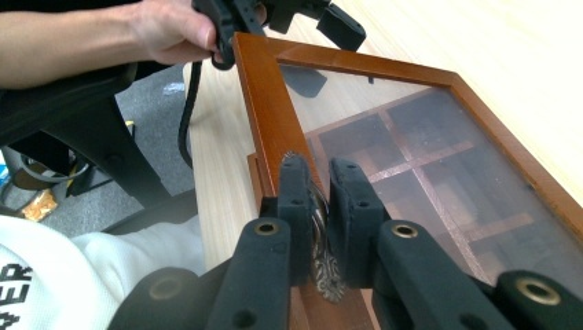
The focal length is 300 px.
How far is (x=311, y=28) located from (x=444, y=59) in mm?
196

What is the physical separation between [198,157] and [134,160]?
19.3 cm

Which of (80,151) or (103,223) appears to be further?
(103,223)

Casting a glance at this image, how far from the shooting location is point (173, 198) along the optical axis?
54.8 cm

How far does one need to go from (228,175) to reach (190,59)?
0.422ft

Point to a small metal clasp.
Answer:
(319, 220)

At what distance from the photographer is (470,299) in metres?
0.052

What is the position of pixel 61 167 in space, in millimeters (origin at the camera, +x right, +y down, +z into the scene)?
(-1112, 12, 1435)

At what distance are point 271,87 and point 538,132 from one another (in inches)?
10.15

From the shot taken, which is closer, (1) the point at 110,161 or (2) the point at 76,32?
(2) the point at 76,32

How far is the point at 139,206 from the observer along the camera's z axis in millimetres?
1458

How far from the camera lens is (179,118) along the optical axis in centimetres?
167.9

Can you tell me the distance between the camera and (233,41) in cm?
19.7

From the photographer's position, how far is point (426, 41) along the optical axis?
37.1 centimetres

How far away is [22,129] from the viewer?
1.166ft

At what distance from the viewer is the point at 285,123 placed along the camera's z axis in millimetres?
162

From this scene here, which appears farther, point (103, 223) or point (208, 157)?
point (103, 223)

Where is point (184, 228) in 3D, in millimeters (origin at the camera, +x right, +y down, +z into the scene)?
(-145, 88, 408)
